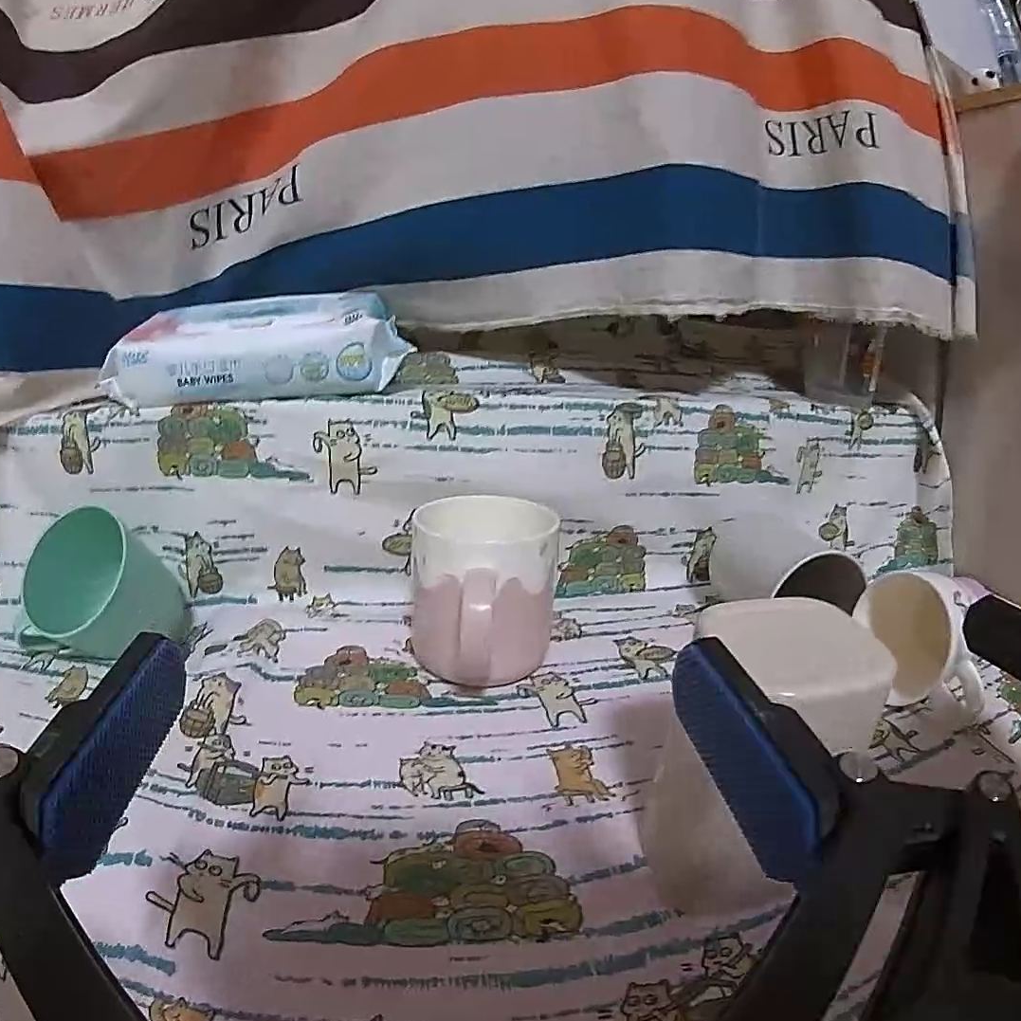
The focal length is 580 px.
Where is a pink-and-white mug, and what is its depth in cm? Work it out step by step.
Pixel: (483, 554)
Edge pixels: (412, 589), (552, 594)
Apparent span = √((552 − 412)² + (594 − 589)²) = 140 px
True span ≈ 7.6 cm
Distance from the camera = focal length × true span ÷ apparent span = 580 × 7.6 ÷ 140 = 31.5 cm
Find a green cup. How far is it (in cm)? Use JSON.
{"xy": [93, 588], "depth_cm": 34.4}
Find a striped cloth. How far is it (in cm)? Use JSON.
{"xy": [483, 82], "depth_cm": 37.0}
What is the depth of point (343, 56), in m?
0.385
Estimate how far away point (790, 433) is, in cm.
42.0
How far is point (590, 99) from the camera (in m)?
0.363
